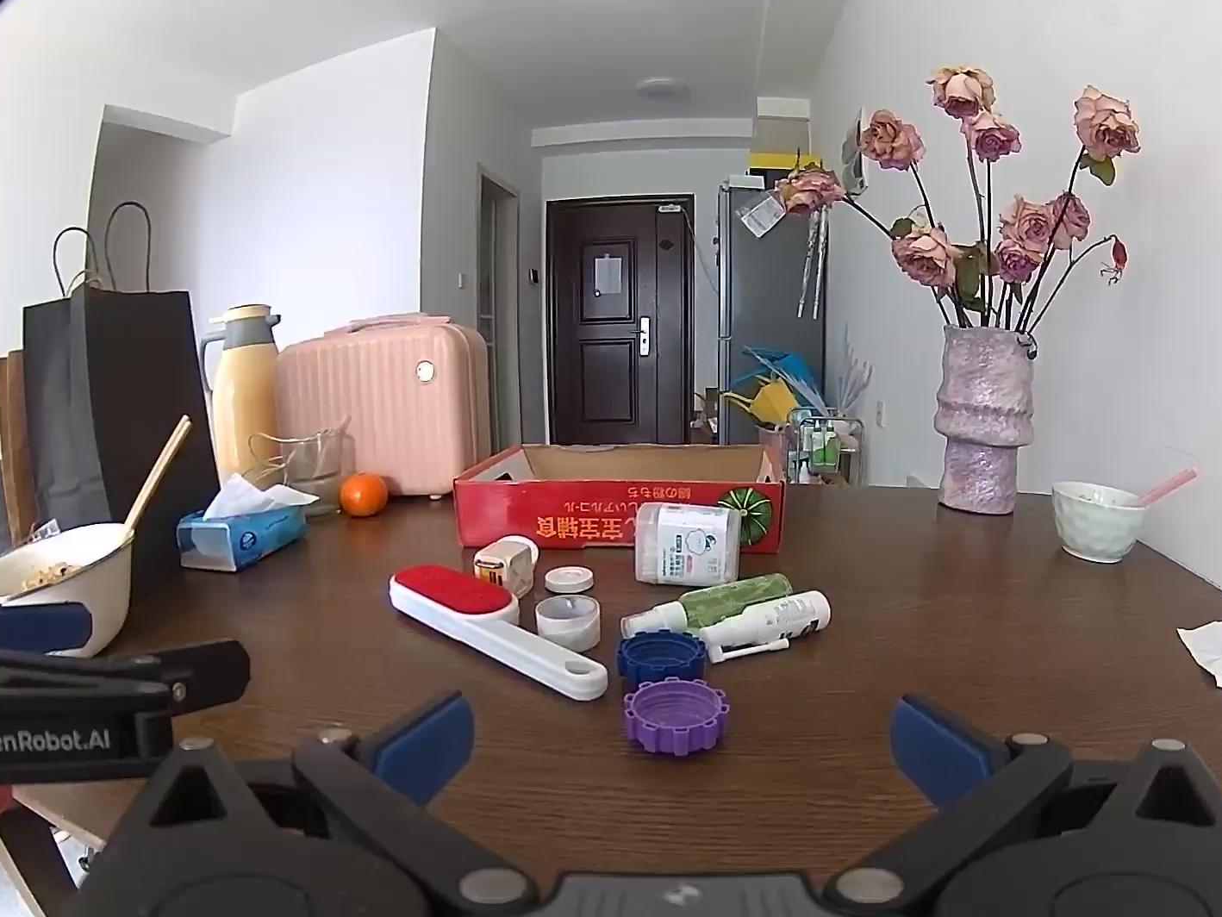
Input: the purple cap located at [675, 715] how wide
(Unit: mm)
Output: 53 mm
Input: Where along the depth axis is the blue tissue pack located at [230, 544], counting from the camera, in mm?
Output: 542 mm
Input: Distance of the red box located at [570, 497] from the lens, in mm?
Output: 606 mm
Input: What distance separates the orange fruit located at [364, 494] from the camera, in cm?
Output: 73.6 cm
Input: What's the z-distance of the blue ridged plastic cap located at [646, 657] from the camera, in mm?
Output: 392 mm
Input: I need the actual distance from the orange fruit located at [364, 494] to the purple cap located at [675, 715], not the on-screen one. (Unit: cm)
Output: 59.0 cm
